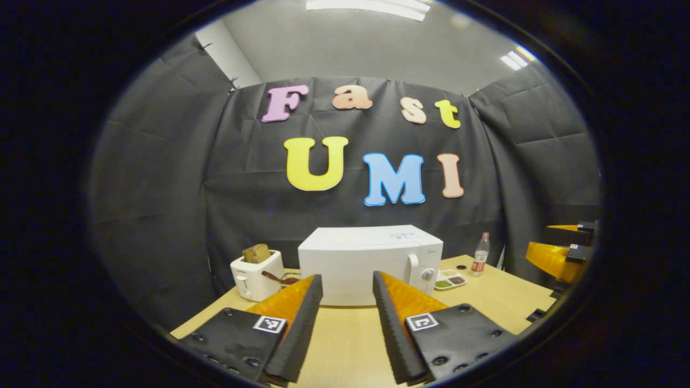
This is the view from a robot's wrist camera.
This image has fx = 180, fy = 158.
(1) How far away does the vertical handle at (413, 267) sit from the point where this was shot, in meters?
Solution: Maybe 0.437 meters.
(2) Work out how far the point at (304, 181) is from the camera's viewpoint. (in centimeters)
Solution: 90.2 centimeters or so.
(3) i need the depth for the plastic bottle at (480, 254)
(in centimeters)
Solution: I'd estimate 53.8 centimeters.
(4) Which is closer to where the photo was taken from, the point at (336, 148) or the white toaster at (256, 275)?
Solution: Going with the white toaster at (256, 275).
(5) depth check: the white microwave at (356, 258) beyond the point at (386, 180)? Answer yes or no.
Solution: no
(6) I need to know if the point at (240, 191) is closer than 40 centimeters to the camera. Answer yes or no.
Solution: no
